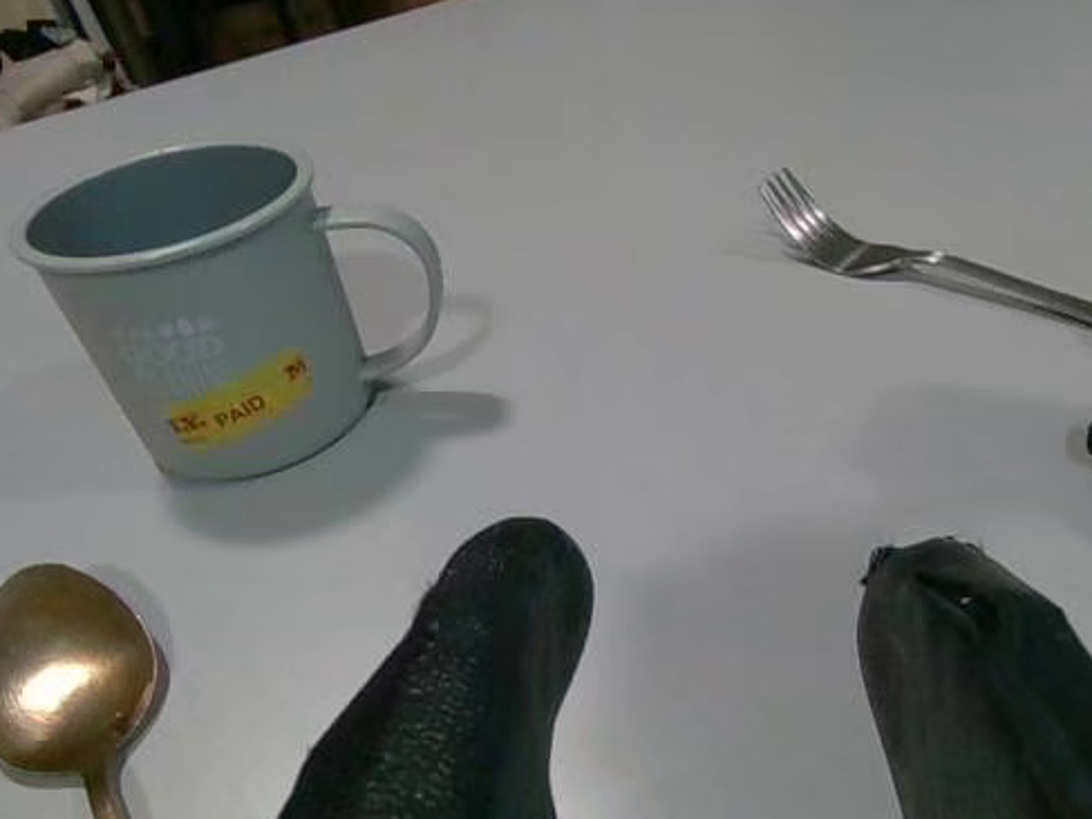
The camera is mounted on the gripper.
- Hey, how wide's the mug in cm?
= 8
